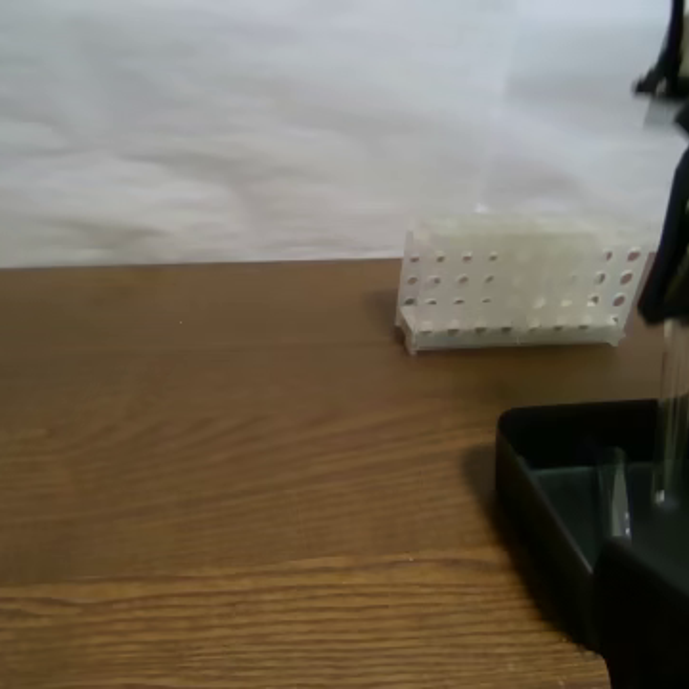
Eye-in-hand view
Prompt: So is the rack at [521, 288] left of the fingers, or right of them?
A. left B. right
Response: B.

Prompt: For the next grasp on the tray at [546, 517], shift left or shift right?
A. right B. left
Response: A.

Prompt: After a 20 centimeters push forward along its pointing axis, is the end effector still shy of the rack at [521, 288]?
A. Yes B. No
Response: A.

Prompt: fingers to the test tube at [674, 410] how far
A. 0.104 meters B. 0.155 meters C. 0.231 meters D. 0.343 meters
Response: D.

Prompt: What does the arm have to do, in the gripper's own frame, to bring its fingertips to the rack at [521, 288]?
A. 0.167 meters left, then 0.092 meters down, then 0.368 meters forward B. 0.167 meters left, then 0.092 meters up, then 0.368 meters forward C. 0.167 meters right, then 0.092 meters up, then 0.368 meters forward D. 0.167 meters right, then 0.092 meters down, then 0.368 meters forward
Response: D.

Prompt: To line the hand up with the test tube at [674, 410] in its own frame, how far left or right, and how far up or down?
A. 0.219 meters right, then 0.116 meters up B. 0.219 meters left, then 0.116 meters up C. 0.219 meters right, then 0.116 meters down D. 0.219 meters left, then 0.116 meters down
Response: C.

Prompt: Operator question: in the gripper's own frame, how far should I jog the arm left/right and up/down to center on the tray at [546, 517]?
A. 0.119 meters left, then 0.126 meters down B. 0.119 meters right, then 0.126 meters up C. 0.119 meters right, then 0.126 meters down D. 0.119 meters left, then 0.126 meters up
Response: C.

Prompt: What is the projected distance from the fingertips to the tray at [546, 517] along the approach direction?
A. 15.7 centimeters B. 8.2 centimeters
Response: A.

